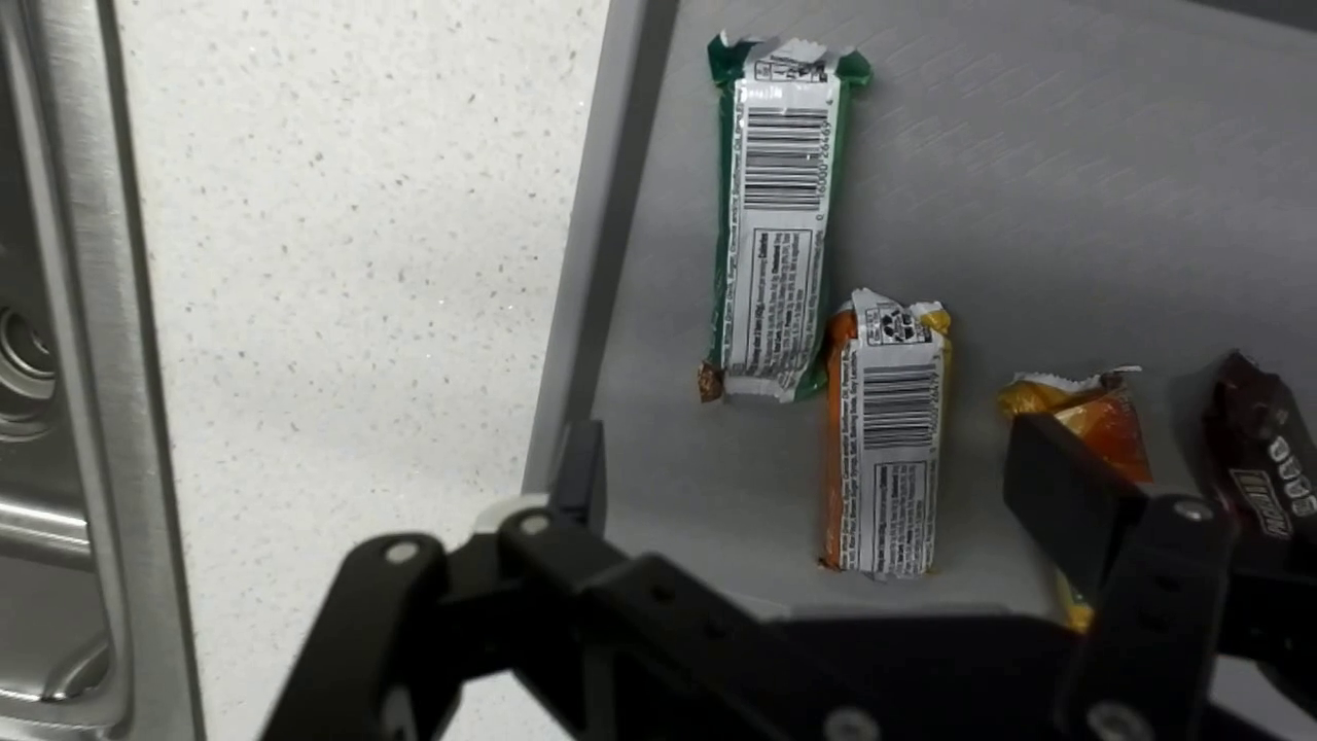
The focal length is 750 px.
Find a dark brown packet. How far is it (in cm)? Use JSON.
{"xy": [1261, 442], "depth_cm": 25.7}
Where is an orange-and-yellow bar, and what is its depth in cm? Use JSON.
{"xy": [892, 442], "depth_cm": 27.2}
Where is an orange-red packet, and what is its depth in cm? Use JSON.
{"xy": [1117, 433], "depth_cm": 26.4}
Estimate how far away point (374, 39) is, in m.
0.265
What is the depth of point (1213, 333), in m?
0.273
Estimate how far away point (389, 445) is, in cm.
32.9
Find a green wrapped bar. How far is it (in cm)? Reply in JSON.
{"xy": [778, 238], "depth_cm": 26.3}
